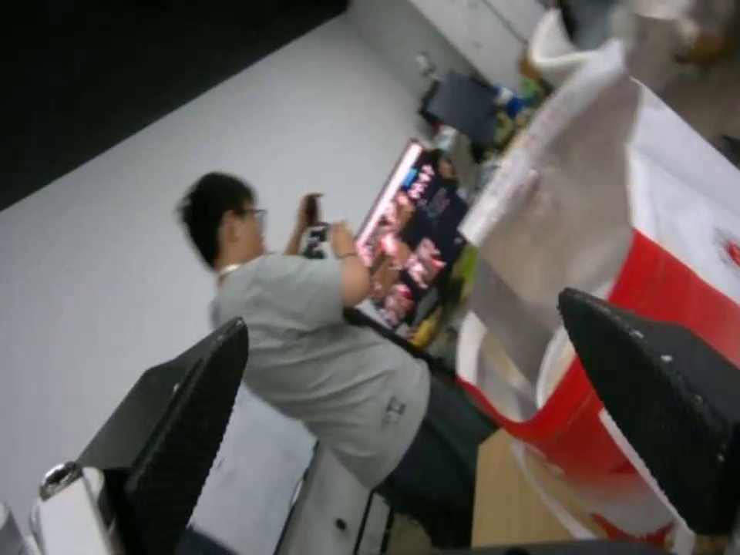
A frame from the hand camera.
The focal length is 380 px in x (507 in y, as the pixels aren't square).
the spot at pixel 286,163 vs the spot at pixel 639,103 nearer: The spot at pixel 639,103
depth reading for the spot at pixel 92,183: 10 ft
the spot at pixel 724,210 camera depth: 1 ft
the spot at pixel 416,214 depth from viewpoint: 6 ft
